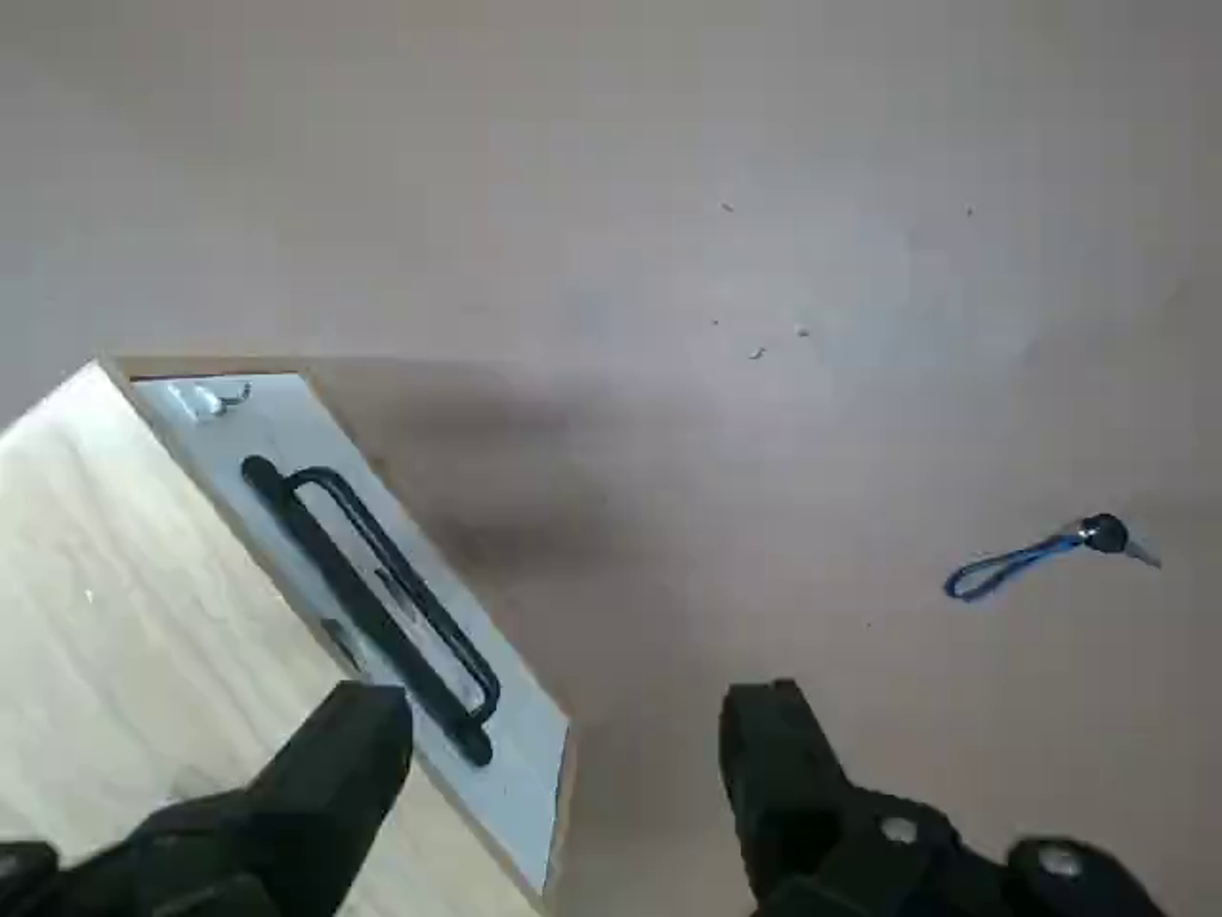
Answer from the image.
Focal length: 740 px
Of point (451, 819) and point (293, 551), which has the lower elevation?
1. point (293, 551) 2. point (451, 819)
1

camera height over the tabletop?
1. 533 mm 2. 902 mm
1

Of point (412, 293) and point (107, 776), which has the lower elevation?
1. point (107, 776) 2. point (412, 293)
2

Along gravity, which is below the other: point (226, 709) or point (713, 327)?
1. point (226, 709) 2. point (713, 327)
2

